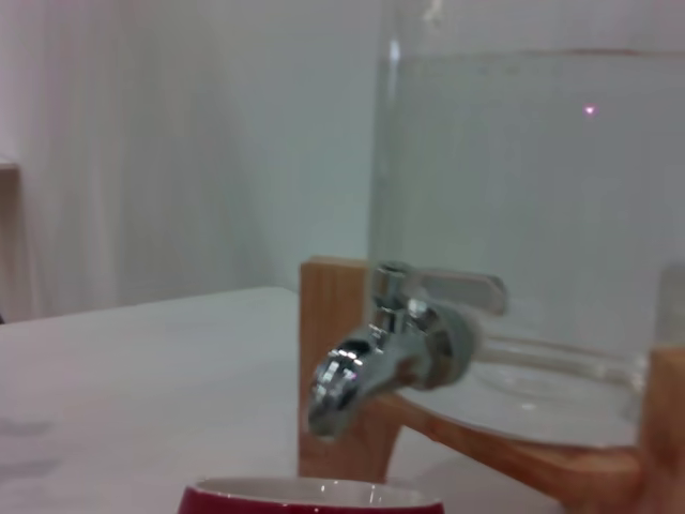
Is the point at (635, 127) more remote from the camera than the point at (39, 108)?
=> No
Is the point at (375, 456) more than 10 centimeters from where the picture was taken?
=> Yes
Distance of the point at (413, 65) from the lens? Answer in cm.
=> Roughly 23.2 centimeters
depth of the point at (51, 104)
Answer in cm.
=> Roughly 140.2 centimeters
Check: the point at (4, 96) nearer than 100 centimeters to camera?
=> No
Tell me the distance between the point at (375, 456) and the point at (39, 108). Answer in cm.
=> Roughly 143.7 centimeters
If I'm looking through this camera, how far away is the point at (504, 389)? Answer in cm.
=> Roughly 24.2 centimeters
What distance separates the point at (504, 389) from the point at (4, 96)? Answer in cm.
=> Roughly 182.1 centimeters
